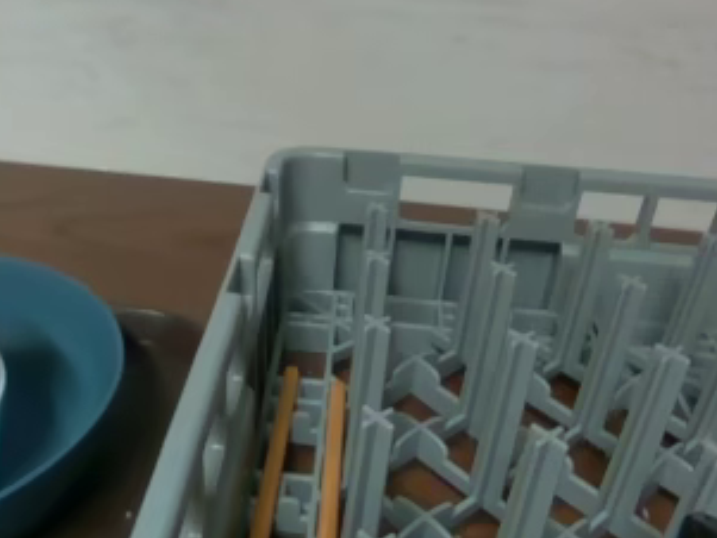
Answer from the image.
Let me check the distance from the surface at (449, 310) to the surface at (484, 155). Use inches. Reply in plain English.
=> Around 7.9 inches.
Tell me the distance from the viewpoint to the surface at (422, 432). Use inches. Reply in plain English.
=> The depth is 13.7 inches.
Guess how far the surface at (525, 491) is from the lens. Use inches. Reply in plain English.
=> It's about 9.8 inches away.
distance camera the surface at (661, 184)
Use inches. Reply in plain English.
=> Maybe 16.4 inches.
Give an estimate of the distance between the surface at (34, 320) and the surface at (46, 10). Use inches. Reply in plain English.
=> That's roughly 11.7 inches.
